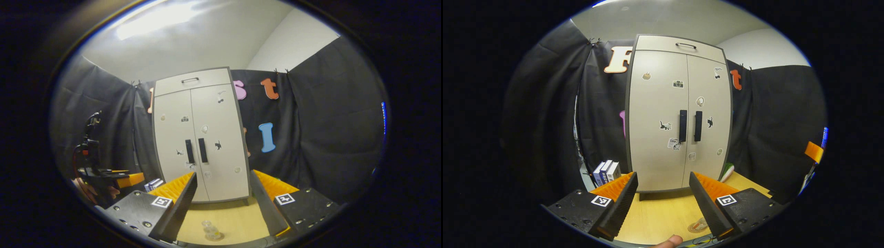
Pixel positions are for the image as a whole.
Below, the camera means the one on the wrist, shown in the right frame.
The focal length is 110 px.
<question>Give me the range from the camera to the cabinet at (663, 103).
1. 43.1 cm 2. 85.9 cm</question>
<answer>1</answer>
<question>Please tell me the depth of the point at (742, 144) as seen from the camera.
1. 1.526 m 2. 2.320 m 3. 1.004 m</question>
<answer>3</answer>
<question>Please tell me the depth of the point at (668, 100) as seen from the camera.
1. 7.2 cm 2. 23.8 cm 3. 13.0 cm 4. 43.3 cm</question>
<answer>4</answer>
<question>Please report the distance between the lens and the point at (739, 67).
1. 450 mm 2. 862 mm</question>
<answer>2</answer>
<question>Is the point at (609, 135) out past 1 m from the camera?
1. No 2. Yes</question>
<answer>1</answer>
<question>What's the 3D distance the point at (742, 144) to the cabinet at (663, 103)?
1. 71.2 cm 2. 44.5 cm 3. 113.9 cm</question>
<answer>3</answer>
